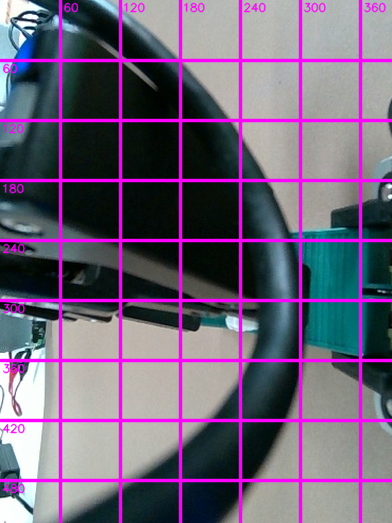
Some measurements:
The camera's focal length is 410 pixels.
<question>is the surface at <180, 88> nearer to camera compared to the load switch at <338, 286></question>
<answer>yep</answer>
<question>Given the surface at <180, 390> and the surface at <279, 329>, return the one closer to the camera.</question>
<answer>the surface at <279, 329></answer>
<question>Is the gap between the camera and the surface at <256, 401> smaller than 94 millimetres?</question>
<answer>yep</answer>
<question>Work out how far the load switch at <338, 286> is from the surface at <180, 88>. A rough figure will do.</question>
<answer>85 millimetres</answer>
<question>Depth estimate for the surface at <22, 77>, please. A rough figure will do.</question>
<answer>79 millimetres</answer>
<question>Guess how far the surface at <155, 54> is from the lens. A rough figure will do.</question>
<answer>86 millimetres</answer>
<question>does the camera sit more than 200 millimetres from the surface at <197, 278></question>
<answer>nope</answer>
